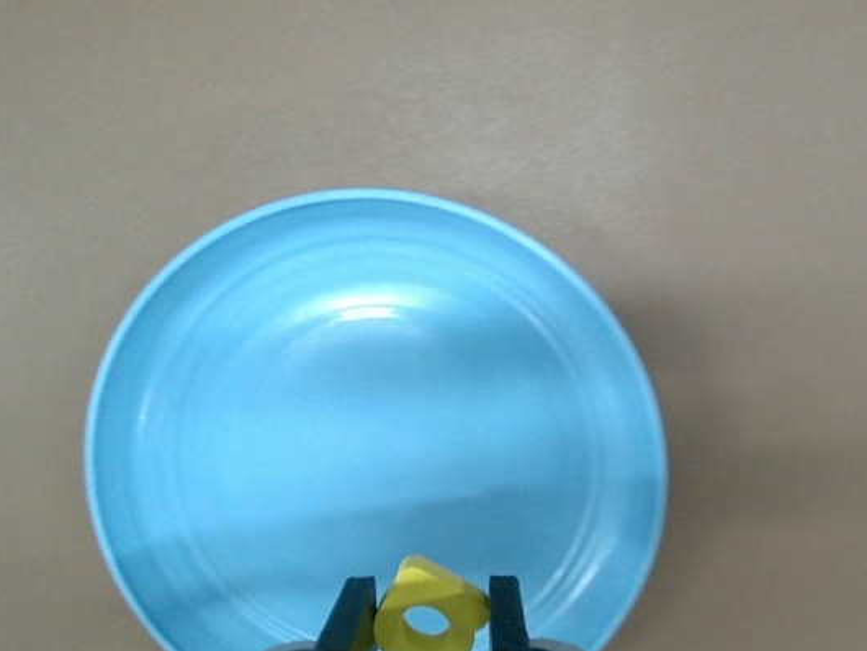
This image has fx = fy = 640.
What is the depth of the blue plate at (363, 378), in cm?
21.4
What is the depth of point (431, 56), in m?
0.209
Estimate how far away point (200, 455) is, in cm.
22.6
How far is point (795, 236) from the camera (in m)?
0.217
